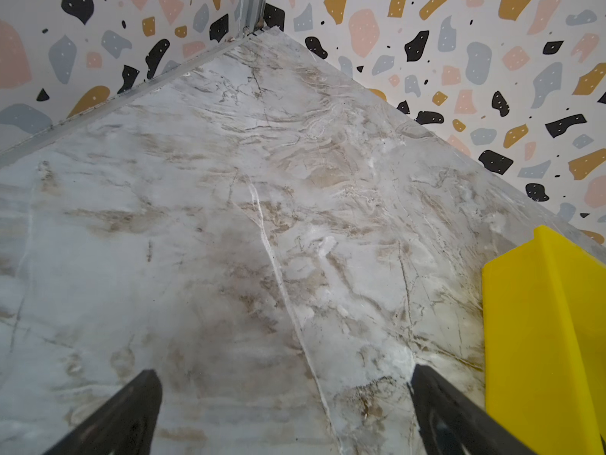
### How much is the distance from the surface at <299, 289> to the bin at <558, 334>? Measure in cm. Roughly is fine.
20

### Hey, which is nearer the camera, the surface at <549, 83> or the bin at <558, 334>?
bin at <558, 334>

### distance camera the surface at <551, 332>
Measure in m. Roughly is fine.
0.21

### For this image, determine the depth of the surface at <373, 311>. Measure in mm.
233

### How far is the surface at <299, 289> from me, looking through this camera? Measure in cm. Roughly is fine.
22

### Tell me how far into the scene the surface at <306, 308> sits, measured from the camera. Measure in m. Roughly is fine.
0.21

